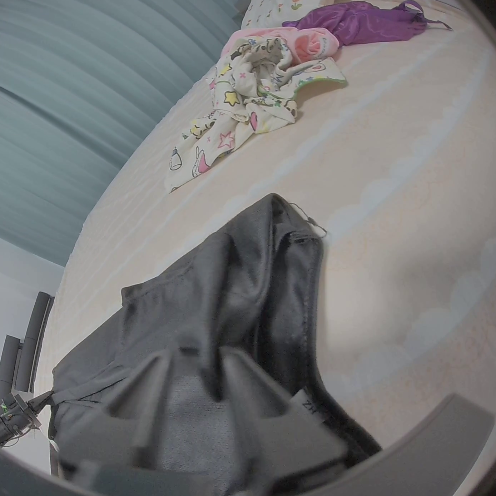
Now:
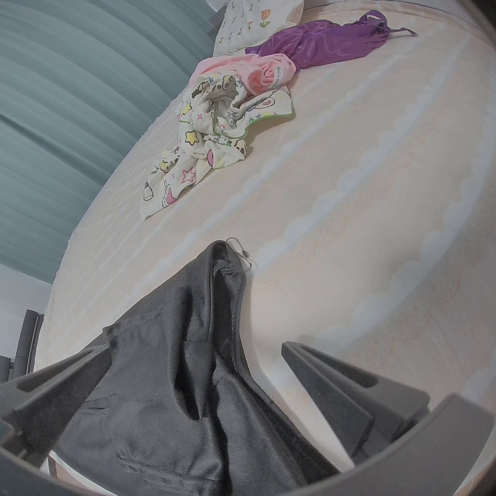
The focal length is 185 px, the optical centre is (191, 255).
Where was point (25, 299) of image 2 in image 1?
[36, 280]
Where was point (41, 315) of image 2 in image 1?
[53, 298]
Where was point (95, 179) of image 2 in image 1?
[113, 162]
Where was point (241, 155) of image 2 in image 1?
[292, 118]
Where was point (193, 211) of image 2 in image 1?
[232, 178]
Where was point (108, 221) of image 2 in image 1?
[127, 199]
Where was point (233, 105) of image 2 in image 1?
[280, 68]
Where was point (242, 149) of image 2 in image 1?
[293, 111]
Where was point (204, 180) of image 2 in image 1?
[245, 146]
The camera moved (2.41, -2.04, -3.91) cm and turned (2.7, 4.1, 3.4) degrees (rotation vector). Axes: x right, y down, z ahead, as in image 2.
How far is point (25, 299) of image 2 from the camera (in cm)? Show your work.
Match in image 1: (36, 280)
Lens distortion: too large to triangulate
Depth by eye ≈ 179.2 cm
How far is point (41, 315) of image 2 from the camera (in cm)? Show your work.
Match in image 1: (53, 298)
Lens distortion: too large to triangulate
Depth by eye ≈ 186.7 cm
